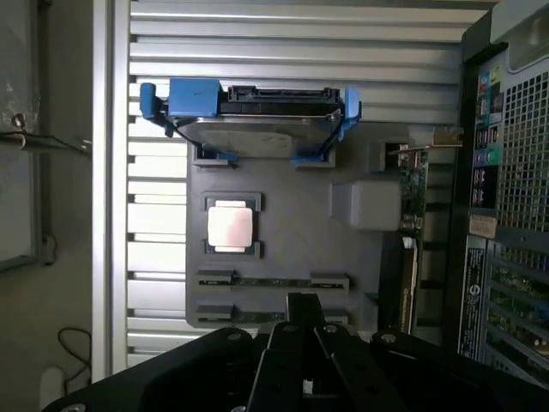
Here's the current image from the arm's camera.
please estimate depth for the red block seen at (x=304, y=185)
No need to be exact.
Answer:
Not in frame.
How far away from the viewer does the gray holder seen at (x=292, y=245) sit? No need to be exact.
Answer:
Approximately 33 centimeters.
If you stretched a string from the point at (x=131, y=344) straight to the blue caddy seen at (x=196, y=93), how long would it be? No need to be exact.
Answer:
Approximately 29 centimeters.
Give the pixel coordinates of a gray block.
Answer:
(x=368, y=205)
